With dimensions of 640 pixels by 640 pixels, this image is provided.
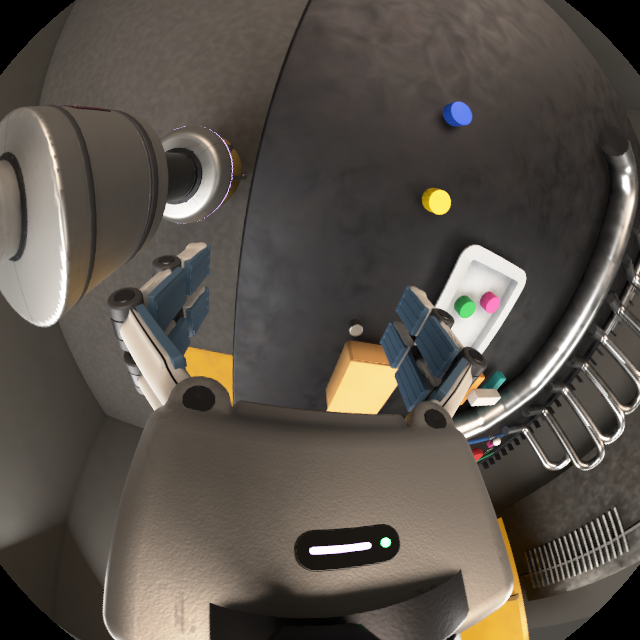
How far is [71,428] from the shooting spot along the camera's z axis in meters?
1.393

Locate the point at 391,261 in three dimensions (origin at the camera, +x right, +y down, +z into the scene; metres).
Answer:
(0.133, -0.108, 0.428)

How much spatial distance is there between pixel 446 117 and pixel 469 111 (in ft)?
0.146

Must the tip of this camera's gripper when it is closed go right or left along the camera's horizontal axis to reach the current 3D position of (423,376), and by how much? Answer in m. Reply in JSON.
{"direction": "right", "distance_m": 0.066}

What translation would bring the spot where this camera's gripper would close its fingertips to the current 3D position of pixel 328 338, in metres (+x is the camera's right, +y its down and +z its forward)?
(0.028, 0.054, 0.376)

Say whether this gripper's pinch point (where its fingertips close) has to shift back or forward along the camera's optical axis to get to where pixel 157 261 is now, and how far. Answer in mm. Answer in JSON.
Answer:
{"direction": "back", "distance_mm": 56}

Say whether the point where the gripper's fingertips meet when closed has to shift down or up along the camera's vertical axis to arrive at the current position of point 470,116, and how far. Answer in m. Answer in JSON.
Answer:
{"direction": "up", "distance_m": 0.322}

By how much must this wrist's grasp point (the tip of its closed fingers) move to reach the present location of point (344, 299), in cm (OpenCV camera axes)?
(5.7, -2.6, 32.2)

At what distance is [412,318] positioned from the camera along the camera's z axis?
0.134 meters

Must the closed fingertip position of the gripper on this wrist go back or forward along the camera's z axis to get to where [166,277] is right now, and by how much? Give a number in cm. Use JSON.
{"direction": "back", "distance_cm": 6.3}

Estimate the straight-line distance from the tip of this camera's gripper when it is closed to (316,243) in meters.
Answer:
0.280

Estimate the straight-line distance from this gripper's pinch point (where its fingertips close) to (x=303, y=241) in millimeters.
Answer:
279

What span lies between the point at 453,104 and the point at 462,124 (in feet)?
0.123

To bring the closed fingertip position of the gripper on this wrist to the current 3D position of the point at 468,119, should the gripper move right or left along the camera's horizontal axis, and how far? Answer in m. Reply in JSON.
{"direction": "right", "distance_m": 0.253}

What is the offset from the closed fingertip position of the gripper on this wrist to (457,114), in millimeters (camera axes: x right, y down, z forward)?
(231, -317, 97)

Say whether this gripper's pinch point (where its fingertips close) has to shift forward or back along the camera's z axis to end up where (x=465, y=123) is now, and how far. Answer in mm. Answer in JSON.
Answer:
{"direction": "forward", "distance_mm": 105}

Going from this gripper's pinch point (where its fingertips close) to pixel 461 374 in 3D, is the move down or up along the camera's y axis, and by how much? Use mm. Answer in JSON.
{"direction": "down", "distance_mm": 35}

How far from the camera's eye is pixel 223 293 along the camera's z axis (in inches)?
51.31

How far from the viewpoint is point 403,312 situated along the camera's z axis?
14.5 centimetres

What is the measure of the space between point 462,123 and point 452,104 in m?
0.036
